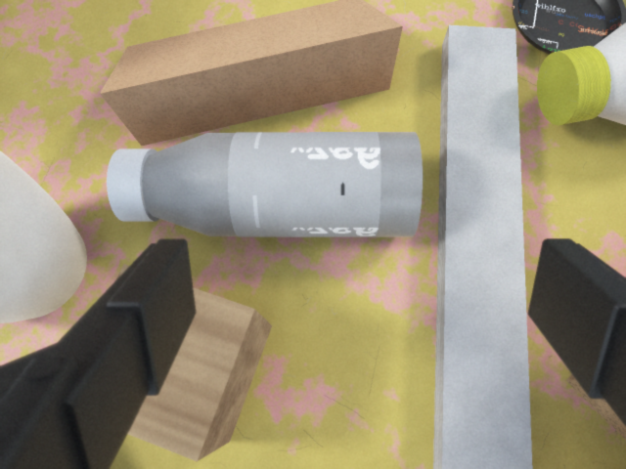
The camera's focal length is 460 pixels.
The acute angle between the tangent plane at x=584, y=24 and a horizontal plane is 0 degrees.
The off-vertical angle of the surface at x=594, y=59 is 83 degrees.
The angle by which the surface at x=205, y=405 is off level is 0 degrees.
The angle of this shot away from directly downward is 18 degrees.
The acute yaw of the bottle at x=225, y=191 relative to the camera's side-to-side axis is 1 degree.
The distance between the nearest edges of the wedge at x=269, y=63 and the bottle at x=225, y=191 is 1.6 centimeters.
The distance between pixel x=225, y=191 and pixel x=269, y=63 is 5.9 centimeters.
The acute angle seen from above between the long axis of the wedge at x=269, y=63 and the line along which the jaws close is 14 degrees.
